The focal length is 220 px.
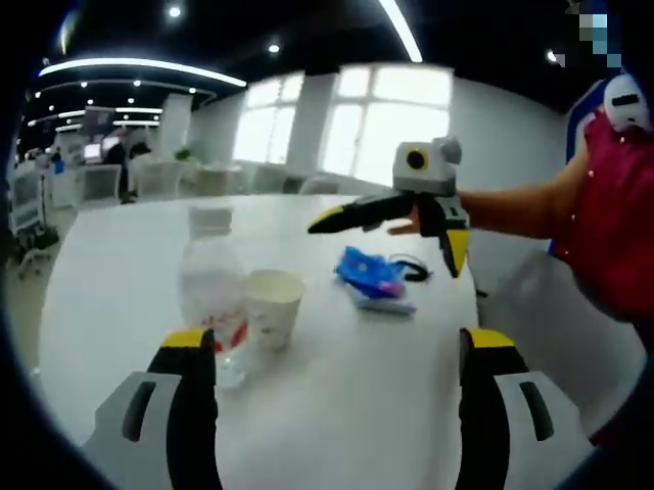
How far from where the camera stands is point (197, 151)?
4901 millimetres

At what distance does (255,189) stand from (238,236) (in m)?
2.118

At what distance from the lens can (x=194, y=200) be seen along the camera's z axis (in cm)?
86.2

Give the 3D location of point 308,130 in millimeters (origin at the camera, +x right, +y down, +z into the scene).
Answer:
(-423, -1693, 3047)

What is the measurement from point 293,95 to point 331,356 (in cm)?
395.4

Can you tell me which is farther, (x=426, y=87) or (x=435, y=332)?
(x=426, y=87)

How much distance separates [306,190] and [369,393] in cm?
156.0

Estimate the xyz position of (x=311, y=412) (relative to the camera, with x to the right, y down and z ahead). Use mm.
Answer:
(-23, 166, 158)

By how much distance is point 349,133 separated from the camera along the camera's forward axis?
2751mm

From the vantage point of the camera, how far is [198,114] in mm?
4831

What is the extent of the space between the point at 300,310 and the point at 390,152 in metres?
2.623

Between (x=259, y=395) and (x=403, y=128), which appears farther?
(x=403, y=128)

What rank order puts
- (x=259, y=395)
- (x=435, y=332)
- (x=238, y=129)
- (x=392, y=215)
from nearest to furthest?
1. (x=259, y=395)
2. (x=392, y=215)
3. (x=435, y=332)
4. (x=238, y=129)

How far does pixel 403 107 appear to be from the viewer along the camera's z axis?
2314mm

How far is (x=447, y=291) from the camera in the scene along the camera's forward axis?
47.0 cm

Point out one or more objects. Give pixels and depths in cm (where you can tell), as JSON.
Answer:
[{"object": "dark looped cord", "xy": [411, 270]}, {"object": "blue packet", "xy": [368, 274], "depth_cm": 41.5}, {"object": "clear plastic bottle", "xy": [213, 281]}, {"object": "paper cup", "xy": [272, 306], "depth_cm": 19.8}, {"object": "white table", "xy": [358, 388], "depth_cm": 19.7}]

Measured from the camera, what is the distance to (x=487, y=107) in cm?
173.2

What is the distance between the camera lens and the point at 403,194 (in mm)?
255
